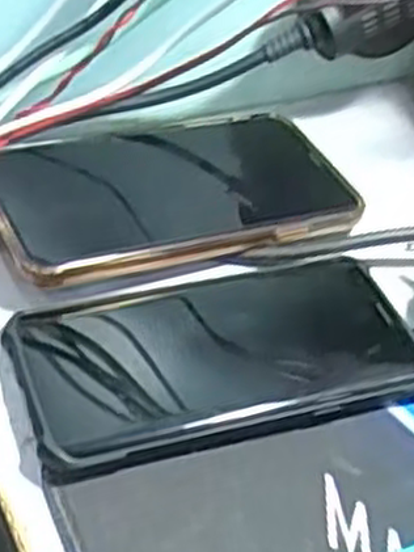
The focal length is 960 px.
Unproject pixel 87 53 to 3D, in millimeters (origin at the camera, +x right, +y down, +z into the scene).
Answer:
(-44, -81, 347)

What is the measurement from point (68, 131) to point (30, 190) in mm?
32

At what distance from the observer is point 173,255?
1.246 ft

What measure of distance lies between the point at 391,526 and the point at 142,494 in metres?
0.084

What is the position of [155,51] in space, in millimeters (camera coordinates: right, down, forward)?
(-19, -83, 356)

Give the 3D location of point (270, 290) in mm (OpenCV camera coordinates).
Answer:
(30, 7, 463)

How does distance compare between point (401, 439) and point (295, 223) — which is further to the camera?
point (295, 223)

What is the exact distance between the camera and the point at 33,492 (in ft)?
1.027

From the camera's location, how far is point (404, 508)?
0.331 m

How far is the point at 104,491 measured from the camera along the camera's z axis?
316 mm

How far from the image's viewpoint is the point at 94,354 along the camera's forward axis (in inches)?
18.27

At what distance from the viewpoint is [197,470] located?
328mm

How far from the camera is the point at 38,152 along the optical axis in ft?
1.347

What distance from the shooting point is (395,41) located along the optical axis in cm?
44.6

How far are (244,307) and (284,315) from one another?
21 mm

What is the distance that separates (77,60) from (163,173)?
117 millimetres

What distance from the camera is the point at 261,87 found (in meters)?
0.476

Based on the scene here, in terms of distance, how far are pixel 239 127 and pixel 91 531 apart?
0.231 metres

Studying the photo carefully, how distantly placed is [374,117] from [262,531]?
0.835 ft
